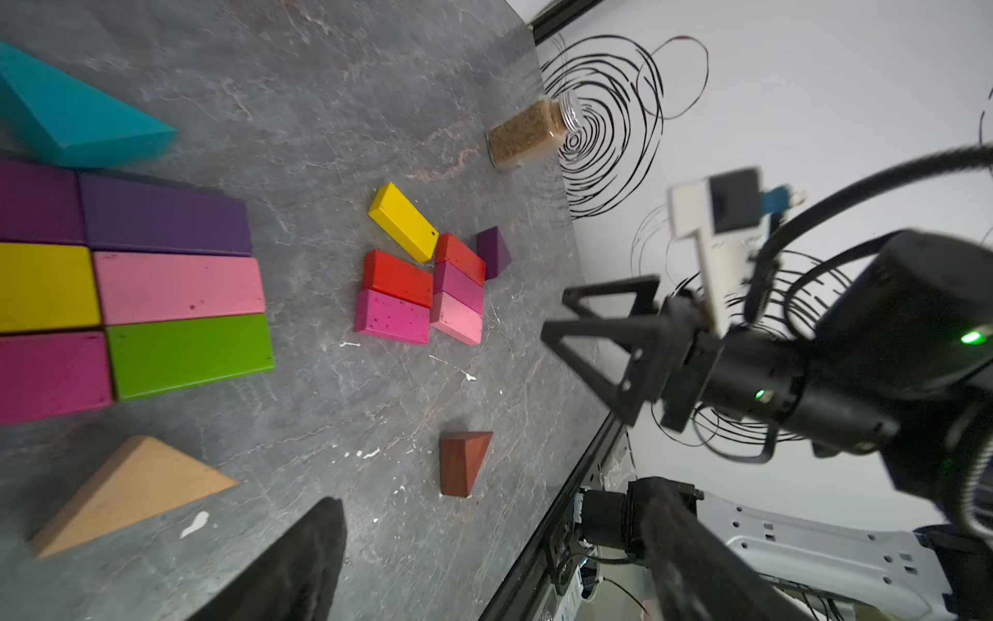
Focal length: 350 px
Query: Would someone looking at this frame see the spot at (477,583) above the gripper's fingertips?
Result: no
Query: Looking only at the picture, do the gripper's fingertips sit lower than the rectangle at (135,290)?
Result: yes
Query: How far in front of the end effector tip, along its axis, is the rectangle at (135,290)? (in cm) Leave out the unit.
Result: 7.5
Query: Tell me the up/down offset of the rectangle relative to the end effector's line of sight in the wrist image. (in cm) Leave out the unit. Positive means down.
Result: -2.9
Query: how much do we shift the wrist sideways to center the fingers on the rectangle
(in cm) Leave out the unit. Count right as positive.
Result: -15.4
